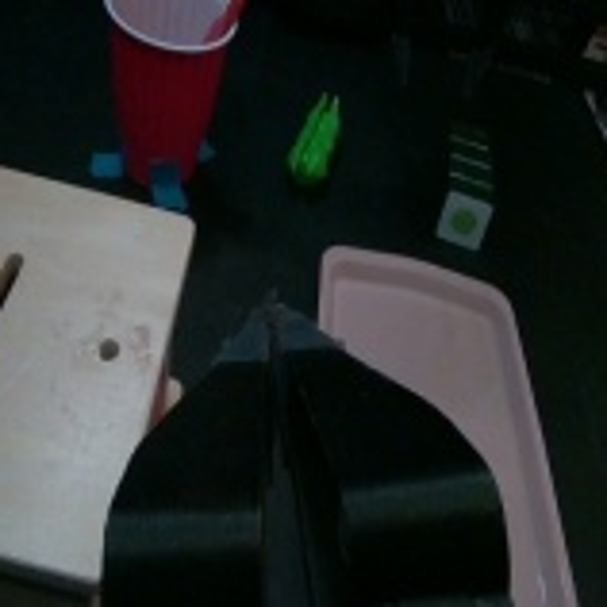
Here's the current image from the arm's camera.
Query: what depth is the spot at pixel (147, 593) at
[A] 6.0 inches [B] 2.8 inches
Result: B
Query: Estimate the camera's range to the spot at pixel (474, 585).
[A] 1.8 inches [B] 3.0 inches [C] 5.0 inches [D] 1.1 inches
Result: B
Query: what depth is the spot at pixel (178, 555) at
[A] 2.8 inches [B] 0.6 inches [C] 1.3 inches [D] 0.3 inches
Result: A
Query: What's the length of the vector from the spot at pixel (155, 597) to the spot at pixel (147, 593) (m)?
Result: 0.001 metres
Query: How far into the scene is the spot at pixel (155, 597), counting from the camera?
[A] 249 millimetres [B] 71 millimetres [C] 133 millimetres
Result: B
